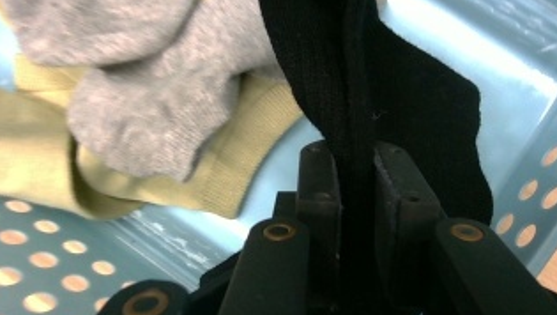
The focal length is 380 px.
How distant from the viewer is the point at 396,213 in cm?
7.6

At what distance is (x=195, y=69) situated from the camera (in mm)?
144

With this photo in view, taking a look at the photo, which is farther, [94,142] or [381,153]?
[94,142]

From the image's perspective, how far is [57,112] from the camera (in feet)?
0.571

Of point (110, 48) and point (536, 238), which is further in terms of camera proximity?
point (110, 48)

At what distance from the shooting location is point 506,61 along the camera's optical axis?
0.490 feet

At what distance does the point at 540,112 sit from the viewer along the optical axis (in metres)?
0.148

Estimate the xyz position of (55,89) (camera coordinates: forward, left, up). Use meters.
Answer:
(0.180, 0.099, 0.031)

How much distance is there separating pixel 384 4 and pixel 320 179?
0.337 feet

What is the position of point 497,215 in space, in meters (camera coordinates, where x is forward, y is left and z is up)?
(0.137, -0.082, -0.022)

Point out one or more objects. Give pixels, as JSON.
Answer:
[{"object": "black sock", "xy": [366, 69]}]

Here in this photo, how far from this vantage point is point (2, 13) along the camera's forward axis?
174 millimetres

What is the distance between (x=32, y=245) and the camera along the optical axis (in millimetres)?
154

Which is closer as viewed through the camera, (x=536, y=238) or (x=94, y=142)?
(x=536, y=238)

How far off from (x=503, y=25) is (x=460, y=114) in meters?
0.048

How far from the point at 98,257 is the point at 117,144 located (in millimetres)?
56

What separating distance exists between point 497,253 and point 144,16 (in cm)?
14.8

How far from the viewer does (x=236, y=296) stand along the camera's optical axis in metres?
0.057
